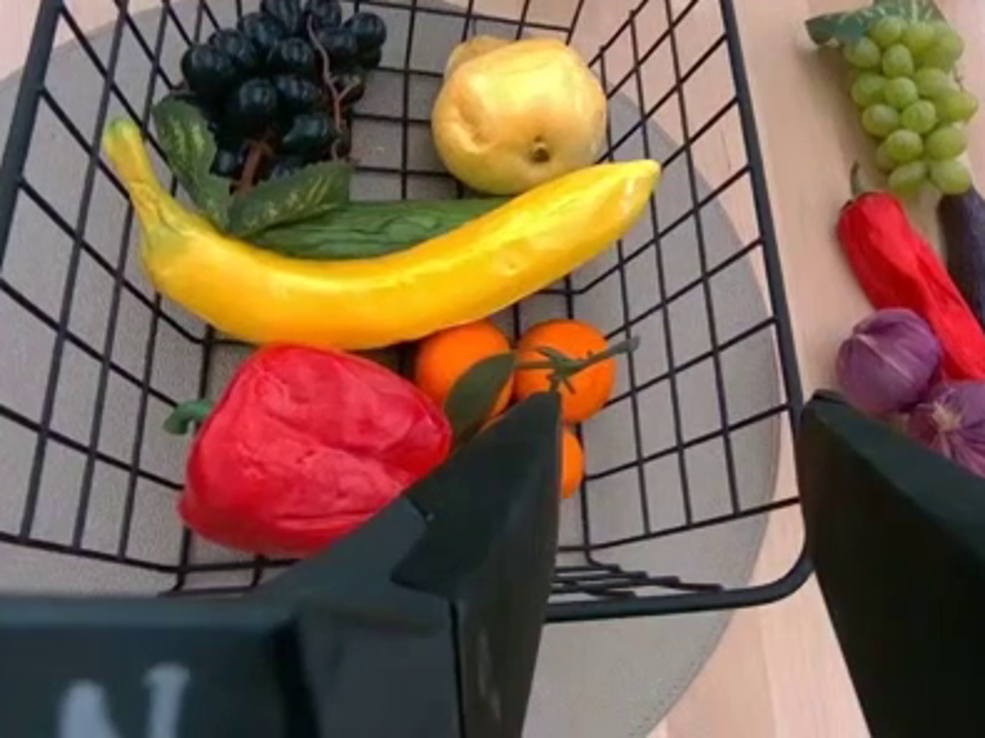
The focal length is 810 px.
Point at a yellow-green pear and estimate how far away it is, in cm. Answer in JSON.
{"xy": [517, 110], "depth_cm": 33.4}
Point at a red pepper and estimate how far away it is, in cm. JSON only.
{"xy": [310, 447], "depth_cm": 25.1}
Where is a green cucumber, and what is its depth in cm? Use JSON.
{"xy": [372, 223], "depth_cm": 30.8}
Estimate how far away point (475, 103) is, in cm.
33.4
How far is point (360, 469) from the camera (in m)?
0.252
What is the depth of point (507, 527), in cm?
6.8
